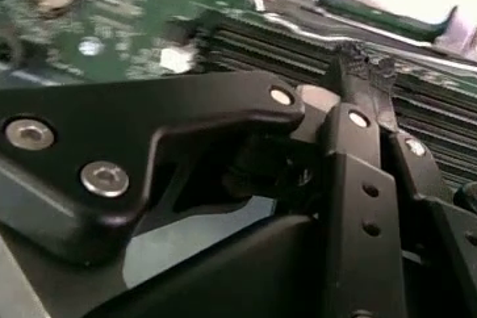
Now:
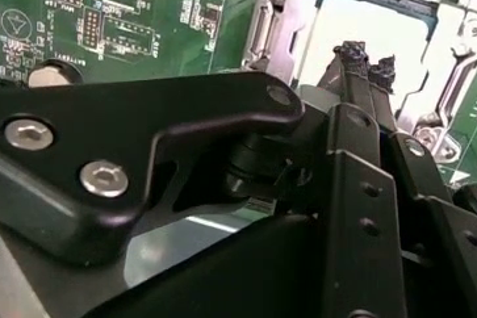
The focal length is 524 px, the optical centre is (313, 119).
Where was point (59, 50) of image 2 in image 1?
out of view
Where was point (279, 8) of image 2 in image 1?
out of view
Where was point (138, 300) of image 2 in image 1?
on the gripper
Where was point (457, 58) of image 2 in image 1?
out of view
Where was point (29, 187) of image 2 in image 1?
on the gripper
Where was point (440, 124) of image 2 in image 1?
out of view
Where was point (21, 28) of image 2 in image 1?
out of view
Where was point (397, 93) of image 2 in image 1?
out of view
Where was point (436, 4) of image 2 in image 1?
out of view
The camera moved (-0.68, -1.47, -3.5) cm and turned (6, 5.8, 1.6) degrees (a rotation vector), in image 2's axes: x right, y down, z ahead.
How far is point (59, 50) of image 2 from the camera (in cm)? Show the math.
Match in image 1: out of view, so can't triangulate
Depth by eye ≈ 20.7 cm
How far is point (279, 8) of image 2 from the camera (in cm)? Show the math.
Match in image 1: out of view, so can't triangulate
Depth by eye ≈ 18.7 cm
